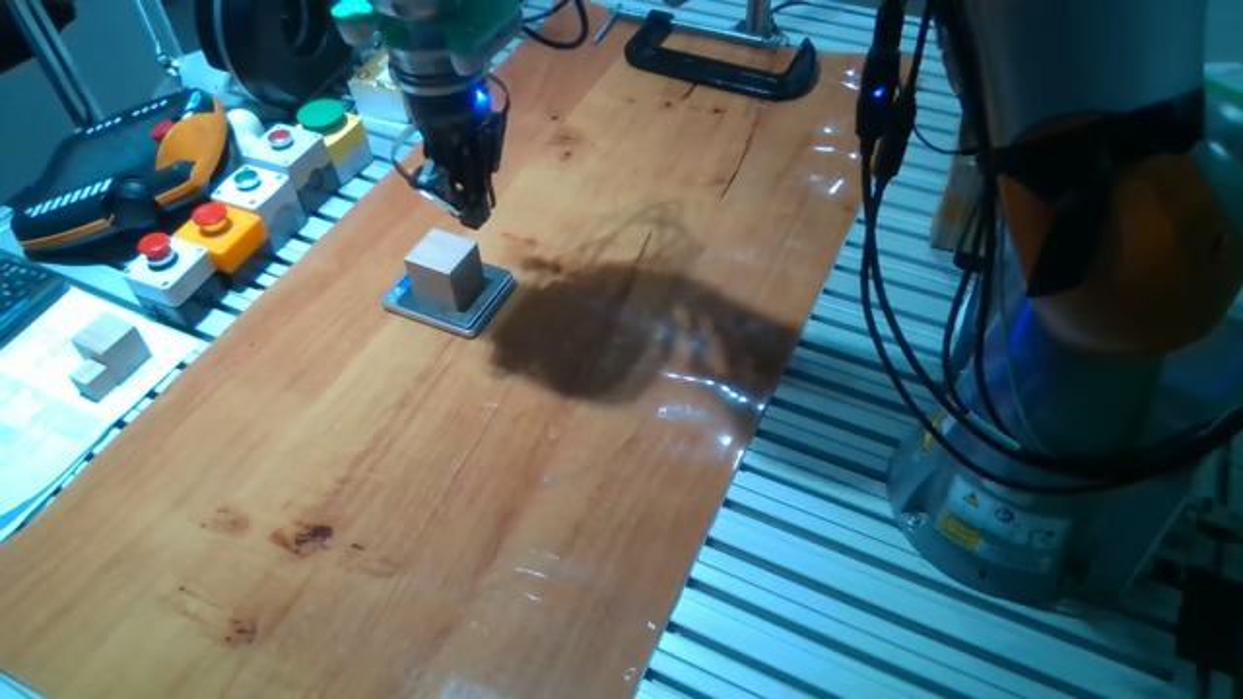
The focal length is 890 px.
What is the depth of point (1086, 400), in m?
0.65
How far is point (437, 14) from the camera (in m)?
0.71
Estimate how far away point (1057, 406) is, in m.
0.66
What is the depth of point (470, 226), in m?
0.91
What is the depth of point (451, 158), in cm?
83.3
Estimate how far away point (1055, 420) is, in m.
0.66
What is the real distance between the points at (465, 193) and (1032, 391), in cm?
53.5
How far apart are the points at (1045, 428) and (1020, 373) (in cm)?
4.4
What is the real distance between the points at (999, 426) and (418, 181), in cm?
54.0
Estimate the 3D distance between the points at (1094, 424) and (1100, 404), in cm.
1.5
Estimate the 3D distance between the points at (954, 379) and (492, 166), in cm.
48.3
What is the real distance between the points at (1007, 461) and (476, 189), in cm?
55.0
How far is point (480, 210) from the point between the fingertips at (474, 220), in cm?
1.3
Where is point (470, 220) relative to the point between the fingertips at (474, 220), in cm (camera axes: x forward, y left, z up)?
-2.0, 0.1, -0.3
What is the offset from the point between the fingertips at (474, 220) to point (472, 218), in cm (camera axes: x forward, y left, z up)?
-2.0, -0.1, -0.1
